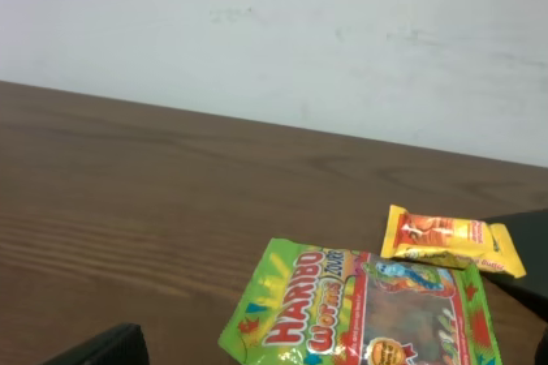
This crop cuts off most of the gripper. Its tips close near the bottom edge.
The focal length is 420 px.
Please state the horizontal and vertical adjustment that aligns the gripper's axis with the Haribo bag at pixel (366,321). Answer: 2.0 cm to the right / 13.5 cm down.
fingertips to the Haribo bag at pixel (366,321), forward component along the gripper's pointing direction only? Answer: 15.6 cm.
